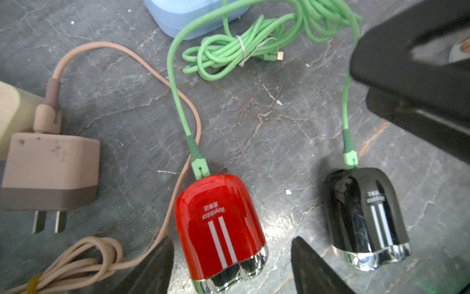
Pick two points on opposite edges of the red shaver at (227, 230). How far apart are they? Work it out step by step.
Physical span ~ 5.4 cm
Edge pixels: (181, 245), (259, 221)
Span in the image = sqrt((259 - 181)**2 + (245 - 221)**2) = 82 px
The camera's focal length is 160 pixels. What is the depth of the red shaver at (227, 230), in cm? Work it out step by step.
Distance from the camera = focal length * physical span / span in the image = 160 * 5.4 / 82 = 10.5 cm
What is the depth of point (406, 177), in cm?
16.6
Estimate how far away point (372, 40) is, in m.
0.06
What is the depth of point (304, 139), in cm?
15.5
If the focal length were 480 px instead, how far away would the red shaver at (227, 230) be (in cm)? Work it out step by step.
Distance from the camera = focal length * physical span / span in the image = 480 * 5.4 / 82 = 31.6 cm
